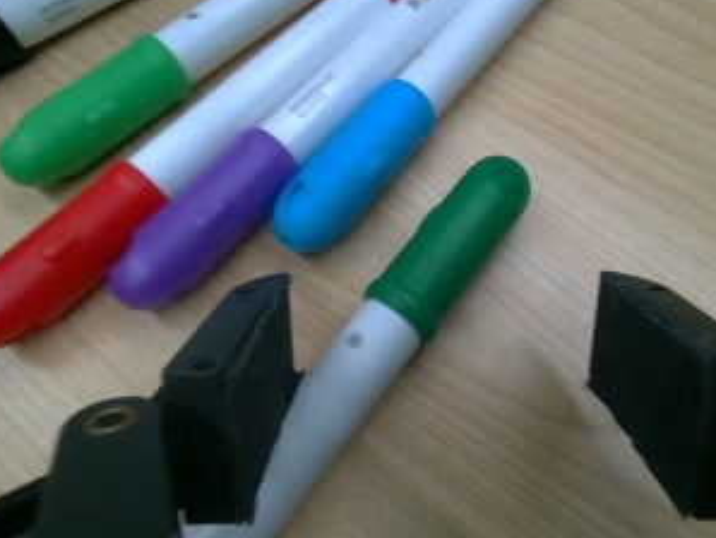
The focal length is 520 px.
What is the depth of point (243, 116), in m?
0.124
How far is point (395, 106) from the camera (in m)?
0.123
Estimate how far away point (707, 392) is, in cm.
6.5
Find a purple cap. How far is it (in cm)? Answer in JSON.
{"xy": [191, 234], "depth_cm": 11.0}
